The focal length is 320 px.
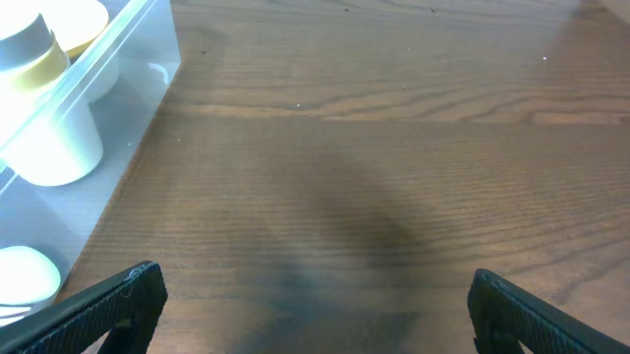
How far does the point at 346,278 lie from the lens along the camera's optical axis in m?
0.214

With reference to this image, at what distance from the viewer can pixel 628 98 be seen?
1.195 feet

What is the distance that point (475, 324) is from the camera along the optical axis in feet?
0.304

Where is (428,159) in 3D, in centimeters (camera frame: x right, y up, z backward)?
(10.4, 1.4, -28.6)

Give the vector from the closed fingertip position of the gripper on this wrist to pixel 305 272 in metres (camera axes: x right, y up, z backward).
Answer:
(-0.004, -0.031, -0.120)

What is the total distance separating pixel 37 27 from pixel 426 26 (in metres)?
0.429

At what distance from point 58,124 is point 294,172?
0.519 ft

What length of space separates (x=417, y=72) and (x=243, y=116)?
0.209 metres

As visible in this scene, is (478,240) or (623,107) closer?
(478,240)

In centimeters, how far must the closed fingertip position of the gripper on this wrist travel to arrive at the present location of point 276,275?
12.5

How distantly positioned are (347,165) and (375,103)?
0.093 m

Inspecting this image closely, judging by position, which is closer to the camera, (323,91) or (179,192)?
(179,192)

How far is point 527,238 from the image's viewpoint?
9.51 inches

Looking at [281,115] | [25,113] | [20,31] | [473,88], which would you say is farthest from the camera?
[473,88]

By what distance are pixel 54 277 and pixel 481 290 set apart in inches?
9.12

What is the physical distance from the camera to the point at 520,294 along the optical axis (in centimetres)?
7.5

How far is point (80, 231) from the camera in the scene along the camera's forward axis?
0.691 ft

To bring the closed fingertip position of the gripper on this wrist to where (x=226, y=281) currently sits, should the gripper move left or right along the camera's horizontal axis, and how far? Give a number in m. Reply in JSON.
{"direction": "left", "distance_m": 0.055}

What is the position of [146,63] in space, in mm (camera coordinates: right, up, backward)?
(-137, 93, -263)

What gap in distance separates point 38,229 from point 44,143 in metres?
0.050

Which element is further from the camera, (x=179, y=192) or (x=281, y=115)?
(x=281, y=115)

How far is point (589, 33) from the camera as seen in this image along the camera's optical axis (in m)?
0.461

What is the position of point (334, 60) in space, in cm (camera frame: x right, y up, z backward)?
(2.6, 13.6, -37.6)

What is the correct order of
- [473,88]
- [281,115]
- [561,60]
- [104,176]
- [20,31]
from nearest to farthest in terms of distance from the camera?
[20,31]
[104,176]
[281,115]
[473,88]
[561,60]

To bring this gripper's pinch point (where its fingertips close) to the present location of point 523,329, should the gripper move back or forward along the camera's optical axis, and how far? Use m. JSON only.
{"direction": "back", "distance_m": 0.023}

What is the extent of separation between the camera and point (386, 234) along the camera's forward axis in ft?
0.777

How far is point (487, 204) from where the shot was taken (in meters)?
0.260
